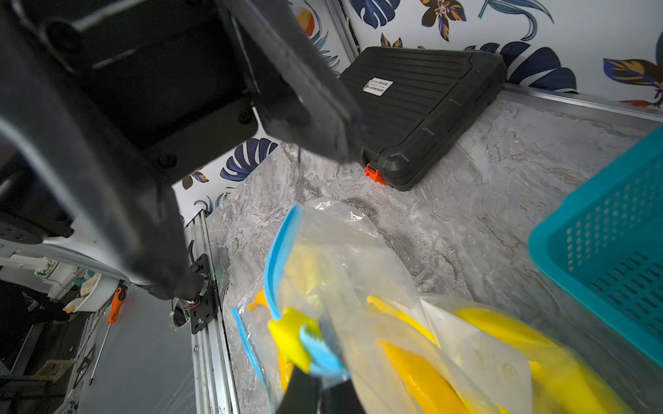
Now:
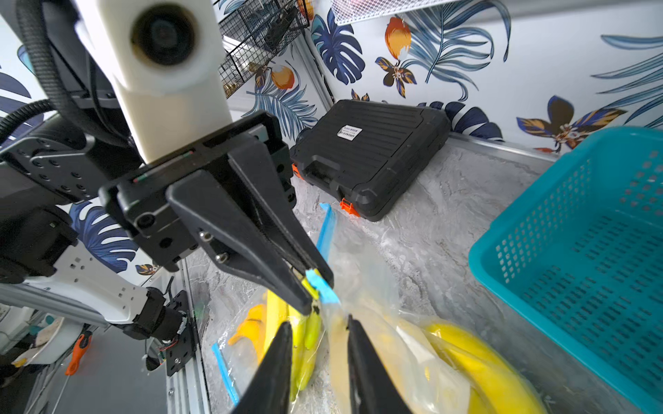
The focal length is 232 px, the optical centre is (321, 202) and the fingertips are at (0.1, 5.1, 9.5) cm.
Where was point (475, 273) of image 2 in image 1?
[534, 258]
